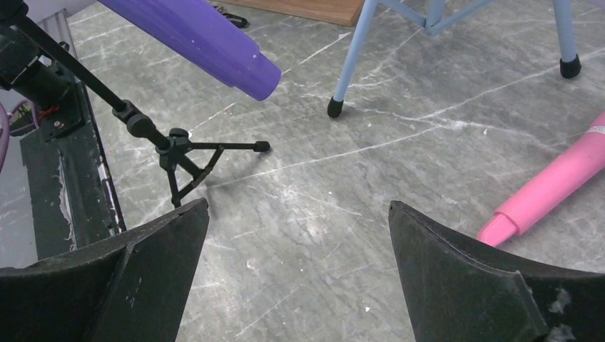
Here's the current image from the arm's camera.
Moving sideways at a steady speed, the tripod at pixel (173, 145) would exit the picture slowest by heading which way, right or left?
Right.
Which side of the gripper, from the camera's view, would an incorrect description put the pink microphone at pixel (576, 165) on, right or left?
Left.
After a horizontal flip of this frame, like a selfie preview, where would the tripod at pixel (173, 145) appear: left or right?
Right.
